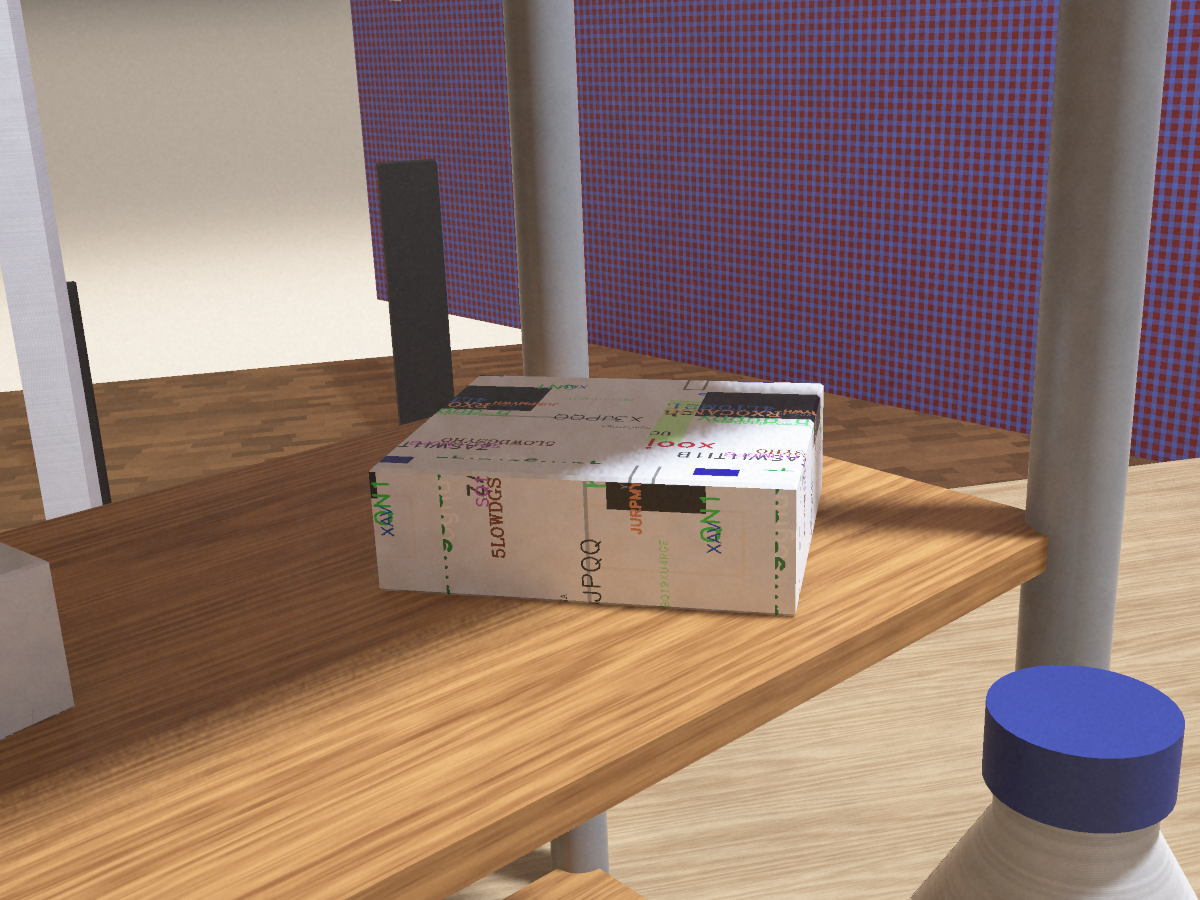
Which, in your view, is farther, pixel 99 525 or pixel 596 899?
pixel 596 899

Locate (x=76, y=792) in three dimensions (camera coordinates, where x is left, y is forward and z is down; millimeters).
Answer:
(84, 217, 55)

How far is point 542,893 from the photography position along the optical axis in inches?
18.81

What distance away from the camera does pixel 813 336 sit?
4.16 metres

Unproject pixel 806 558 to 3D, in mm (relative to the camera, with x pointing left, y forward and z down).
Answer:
(-45, 292, 24)

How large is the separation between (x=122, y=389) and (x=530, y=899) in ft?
14.31

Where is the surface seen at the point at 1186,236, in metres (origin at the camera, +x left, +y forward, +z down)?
(-1.425, 3.267, -0.519)

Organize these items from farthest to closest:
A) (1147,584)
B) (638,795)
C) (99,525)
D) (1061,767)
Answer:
(1147,584) → (638,795) → (99,525) → (1061,767)

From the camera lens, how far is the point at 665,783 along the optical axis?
1.830 ft

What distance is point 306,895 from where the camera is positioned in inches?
7.44

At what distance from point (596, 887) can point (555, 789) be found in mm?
287

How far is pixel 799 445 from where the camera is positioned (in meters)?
0.28

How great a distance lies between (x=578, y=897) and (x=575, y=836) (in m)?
0.02

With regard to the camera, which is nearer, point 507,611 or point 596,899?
point 507,611

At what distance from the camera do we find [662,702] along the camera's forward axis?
237 mm

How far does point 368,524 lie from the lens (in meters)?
0.33

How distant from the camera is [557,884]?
482 mm

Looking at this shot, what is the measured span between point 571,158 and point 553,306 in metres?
0.05

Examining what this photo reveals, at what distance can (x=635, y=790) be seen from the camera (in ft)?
0.74

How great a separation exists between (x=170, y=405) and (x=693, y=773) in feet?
13.18

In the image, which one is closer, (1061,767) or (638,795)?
(1061,767)

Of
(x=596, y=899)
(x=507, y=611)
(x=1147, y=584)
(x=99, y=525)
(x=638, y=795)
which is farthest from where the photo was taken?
(x=1147, y=584)

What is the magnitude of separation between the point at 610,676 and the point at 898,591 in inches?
2.69
